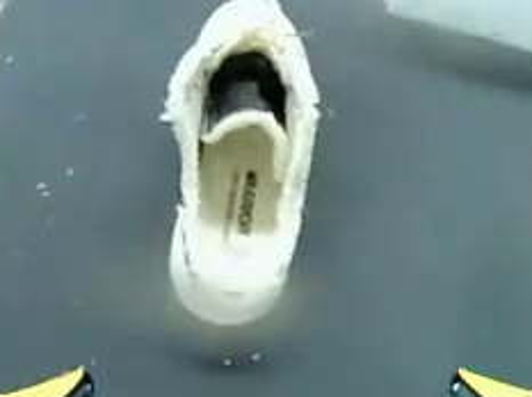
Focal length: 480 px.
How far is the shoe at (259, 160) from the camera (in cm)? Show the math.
Real size ≈ 7.7 cm
Endpoints: (181, 160), (311, 160)
Apparent size = 311 − 181 = 130 px
Distance = focal length × real size ÷ apparent size = 480 × 7.7 ÷ 130 = 28.4 cm
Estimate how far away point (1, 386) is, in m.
0.261
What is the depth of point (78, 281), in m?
0.303
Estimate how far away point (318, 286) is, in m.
0.338
